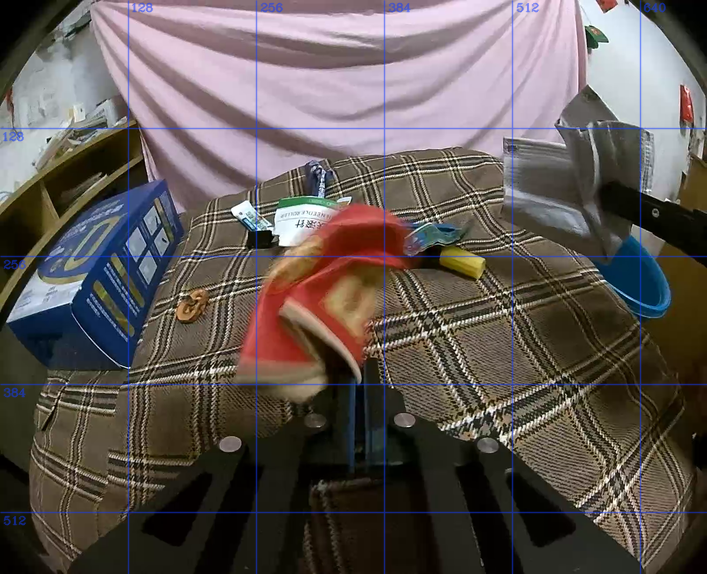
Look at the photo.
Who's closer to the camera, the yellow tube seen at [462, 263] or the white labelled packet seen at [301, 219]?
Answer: yellow tube
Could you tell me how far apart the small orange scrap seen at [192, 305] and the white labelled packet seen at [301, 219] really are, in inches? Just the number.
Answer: 4.1
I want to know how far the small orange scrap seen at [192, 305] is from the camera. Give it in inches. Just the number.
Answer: 6.7
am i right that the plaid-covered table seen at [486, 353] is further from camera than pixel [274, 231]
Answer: No
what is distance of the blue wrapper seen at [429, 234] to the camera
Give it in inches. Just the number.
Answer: 7.4
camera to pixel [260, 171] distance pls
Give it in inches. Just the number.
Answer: 30.0
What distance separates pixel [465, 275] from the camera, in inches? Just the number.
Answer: 6.6
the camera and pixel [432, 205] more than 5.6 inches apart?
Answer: Yes
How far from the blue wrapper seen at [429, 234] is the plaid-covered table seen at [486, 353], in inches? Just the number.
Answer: 3.9
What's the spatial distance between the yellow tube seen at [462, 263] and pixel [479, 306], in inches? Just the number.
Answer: 1.3
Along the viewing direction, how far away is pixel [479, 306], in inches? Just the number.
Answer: 5.7
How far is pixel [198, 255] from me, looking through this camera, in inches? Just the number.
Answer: 8.9
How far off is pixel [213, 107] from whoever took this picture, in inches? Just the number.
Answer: 23.3
